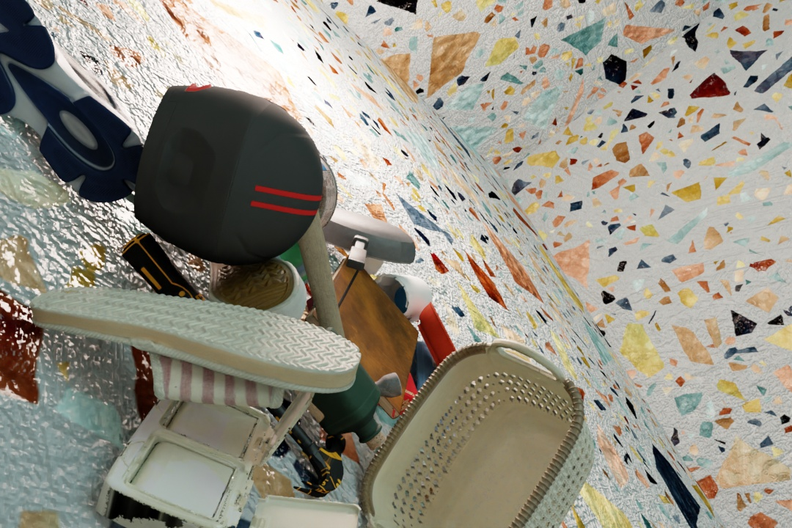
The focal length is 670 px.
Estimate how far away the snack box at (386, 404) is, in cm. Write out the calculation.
Opposite edges: (316, 311), (316, 420)
Actual size across the line of sight ≈ 14.6 cm
Apparent size = 420 - 311 = 109 px
Depth = focal length · actual size / apparent size = 670 · 14.6 / 109 = 89.7 cm
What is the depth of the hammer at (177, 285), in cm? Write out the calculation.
Opposite edges: (122, 247), (342, 480)
Actual size across the line of sight ≈ 31.9 cm
Apparent size = √((342 - 122)² + (480 - 247)²) = 320 px
Depth = focal length · actual size / apparent size = 670 · 31.9 / 320 = 66.8 cm
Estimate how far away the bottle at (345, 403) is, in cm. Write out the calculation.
Opposite edges: (360, 364), (361, 442)
Actual size across the line of sight ≈ 8.1 cm
Apparent size = √((361 - 360)² + (442 - 364)²) = 78 px
Depth = focal length · actual size / apparent size = 670 · 8.1 / 78 = 69.6 cm
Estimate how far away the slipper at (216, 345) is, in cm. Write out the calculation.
Opposite edges: (41, 293), (354, 375)
Actual size across the line of sight ≈ 24.8 cm
Apparent size = √((354 - 41)² + (375 - 293)²) = 324 px
Depth = focal length · actual size / apparent size = 670 · 24.8 / 324 = 51.3 cm
